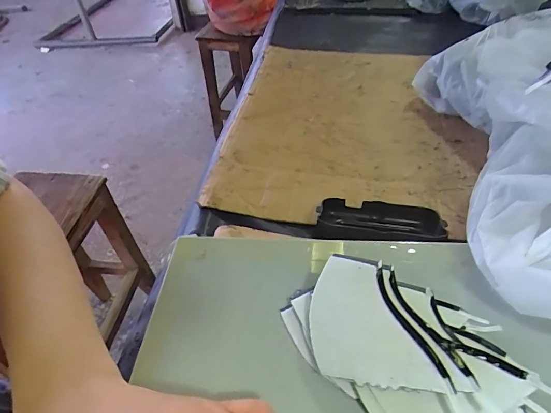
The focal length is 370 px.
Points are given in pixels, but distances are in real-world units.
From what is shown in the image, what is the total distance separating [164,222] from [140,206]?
12.9cm

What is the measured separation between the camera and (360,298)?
0.230 metres

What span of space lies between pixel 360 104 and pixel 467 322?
375mm

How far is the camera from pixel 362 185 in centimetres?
41.1

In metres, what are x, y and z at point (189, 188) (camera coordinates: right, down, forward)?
(-0.333, -0.071, 1.439)

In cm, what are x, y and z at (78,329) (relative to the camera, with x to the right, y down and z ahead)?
(-11.6, 7.3, 22.0)

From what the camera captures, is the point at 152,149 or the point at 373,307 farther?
the point at 152,149

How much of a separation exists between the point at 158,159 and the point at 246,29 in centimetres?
67.1

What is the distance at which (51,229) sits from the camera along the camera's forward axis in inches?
11.16

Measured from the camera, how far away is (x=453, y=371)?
0.656 feet

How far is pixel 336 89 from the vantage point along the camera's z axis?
1.911ft

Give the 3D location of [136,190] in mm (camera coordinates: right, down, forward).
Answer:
(-546, -64, 1466)

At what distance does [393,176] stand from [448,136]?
0.386 feet

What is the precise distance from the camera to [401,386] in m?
0.200

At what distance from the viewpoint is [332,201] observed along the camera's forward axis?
36.8 centimetres

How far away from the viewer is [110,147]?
1.725 m

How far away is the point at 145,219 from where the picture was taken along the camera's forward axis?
1.370m

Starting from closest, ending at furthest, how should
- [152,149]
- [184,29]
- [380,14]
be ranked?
1. [380,14]
2. [152,149]
3. [184,29]

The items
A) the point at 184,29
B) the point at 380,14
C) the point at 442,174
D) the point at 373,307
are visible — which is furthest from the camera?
the point at 184,29

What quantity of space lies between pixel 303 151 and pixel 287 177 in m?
0.056

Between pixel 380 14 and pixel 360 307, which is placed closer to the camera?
pixel 360 307

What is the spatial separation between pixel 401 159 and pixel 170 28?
2.541m

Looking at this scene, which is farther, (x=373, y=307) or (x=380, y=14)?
(x=380, y=14)
